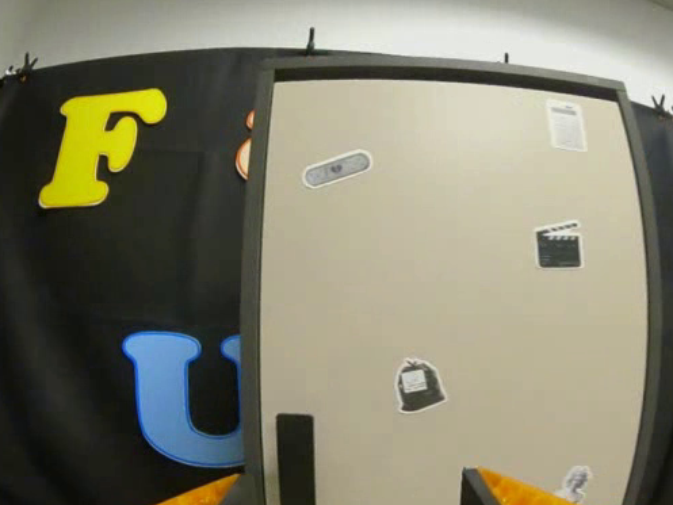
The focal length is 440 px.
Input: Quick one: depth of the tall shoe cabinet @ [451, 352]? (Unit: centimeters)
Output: 33.1
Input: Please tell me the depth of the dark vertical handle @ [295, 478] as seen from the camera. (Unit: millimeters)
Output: 311
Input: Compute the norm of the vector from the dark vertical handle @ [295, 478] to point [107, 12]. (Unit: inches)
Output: 55.4
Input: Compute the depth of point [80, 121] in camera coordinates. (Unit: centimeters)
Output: 87.7
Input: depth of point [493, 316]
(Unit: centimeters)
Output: 33.5
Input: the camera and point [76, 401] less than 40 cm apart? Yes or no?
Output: No.
